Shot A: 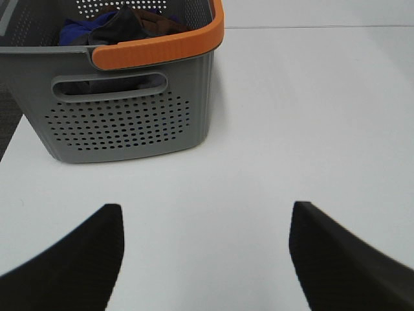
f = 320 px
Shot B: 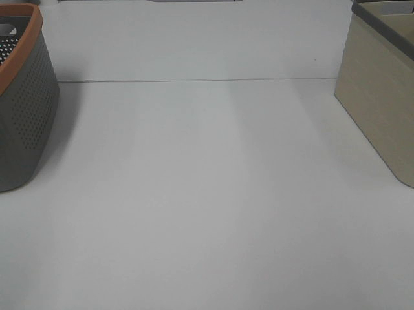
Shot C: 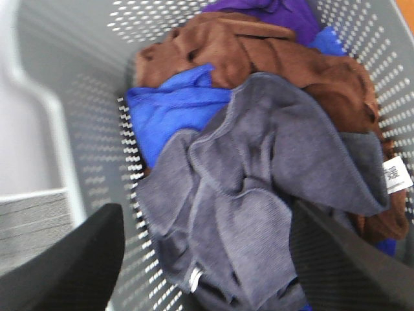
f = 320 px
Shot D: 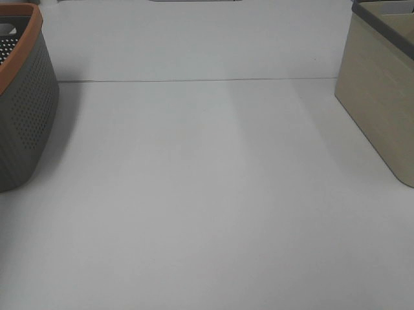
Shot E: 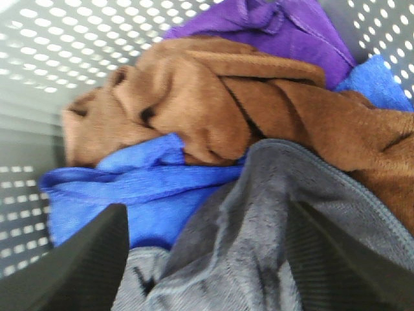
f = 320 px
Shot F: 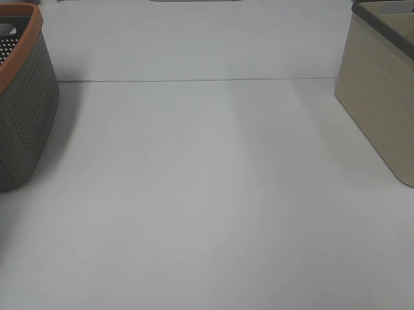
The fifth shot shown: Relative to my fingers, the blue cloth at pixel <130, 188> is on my left.
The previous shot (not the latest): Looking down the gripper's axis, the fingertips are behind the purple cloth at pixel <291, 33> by 0.136 metres.
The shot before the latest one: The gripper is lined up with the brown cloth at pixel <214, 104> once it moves 0.006 metres to the right and 0.027 metres up.
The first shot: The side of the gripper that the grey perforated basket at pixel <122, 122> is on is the left.
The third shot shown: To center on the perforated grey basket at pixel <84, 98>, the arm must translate left.
